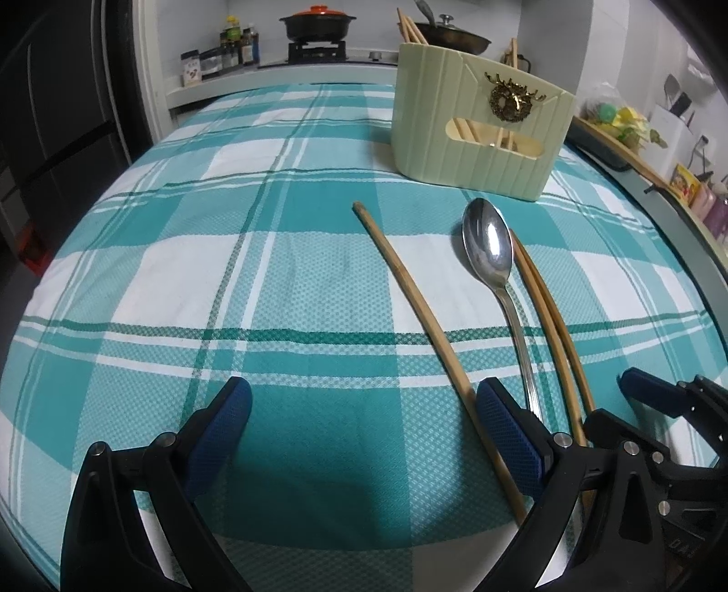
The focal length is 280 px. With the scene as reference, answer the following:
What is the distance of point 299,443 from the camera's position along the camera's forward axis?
100 mm

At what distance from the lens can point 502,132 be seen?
0.591 feet

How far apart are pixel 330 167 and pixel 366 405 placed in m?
0.21

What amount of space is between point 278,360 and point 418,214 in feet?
0.47

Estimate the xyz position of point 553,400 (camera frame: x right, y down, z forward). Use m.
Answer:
(0.098, 0.050, 0.113)

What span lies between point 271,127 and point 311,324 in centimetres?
32.2

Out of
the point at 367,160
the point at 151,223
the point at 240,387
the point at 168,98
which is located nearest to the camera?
the point at 240,387

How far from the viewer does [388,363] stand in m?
0.12

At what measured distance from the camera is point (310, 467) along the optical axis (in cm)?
9.4

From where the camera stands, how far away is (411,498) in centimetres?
8.8

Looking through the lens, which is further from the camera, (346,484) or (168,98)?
(168,98)

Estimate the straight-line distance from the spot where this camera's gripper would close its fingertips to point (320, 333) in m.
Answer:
0.03

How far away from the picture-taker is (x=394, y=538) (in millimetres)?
77

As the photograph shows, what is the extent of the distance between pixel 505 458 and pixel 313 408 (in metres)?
0.08

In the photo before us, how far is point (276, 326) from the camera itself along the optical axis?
13.3cm

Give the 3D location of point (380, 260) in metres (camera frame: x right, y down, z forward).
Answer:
(0.011, -0.024, 0.164)

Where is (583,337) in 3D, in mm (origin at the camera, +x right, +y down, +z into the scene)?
(141, 23, 137)

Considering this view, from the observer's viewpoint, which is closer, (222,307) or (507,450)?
(507,450)

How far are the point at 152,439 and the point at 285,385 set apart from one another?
0.07 m

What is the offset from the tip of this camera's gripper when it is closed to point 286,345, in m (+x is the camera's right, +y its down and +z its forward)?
(-0.035, -0.014, -0.004)

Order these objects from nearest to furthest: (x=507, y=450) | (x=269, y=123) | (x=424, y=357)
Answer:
(x=507, y=450), (x=424, y=357), (x=269, y=123)

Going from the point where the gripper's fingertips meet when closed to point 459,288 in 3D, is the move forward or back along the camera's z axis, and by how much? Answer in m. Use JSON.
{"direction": "forward", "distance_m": 0.023}

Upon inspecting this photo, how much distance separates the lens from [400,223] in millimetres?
188

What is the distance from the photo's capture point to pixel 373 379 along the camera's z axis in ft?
0.39

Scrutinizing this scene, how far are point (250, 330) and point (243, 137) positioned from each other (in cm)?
29.4

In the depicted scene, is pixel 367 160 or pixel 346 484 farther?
pixel 367 160

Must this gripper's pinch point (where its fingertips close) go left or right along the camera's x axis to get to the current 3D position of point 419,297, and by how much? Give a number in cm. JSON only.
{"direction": "right", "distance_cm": 3.0}
